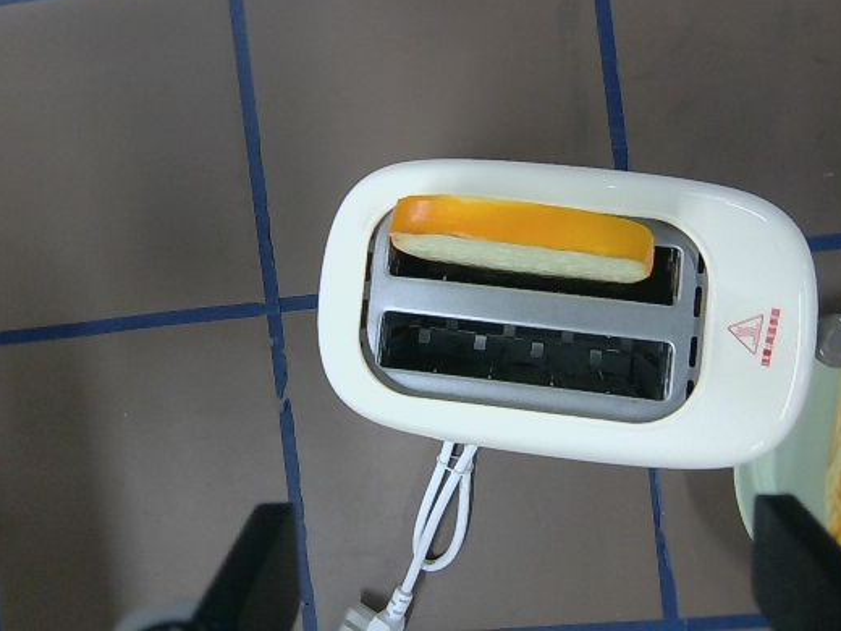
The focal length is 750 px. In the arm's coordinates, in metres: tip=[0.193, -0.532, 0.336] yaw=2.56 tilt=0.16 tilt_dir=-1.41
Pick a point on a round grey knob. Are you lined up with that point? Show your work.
Round grey knob: at (840, 335)
Where the gripper would land: (536, 382)
Offset right in the image ≈ 0.138 m
Offset up in the image ≈ 0.018 m
Image right, in the arm's axes = (cos(yaw), sin(yaw)) = (cos(2.56), sin(2.56)) = (-0.836, 0.549)
Image up, in the arm's axes = (-sin(yaw), cos(yaw)) = (-0.549, -0.836)
Move = offset right * image right + offset up * image up = 0.138 * (-0.836, 0.549) + 0.018 * (-0.549, -0.836) = (-0.125, 0.061) m
Goal = tip + move = (0.193, -0.532) + (-0.125, 0.061) = (0.068, -0.471) m
Length of the move = sqrt((-0.125)^2 + 0.061^2) = 0.139 m
Lined up (within 0.02 m)? 0.139 >= 0.02, so no
